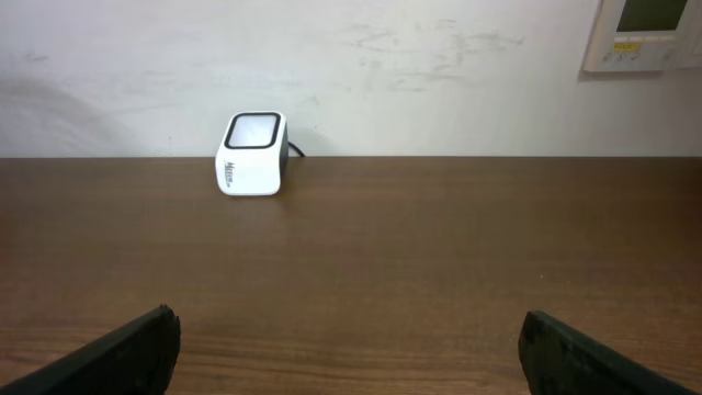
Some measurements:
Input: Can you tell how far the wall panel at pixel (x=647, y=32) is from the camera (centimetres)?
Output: approx. 50.0 centimetres
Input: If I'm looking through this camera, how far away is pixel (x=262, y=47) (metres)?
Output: approx. 0.552 metres
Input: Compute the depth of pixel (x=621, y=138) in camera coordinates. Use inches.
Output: approx. 23.3 inches
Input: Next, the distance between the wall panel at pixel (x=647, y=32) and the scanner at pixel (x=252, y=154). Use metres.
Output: approx. 0.582 metres
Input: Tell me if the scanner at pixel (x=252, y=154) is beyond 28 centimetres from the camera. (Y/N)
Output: Y
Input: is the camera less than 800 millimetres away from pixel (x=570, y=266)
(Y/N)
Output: Y
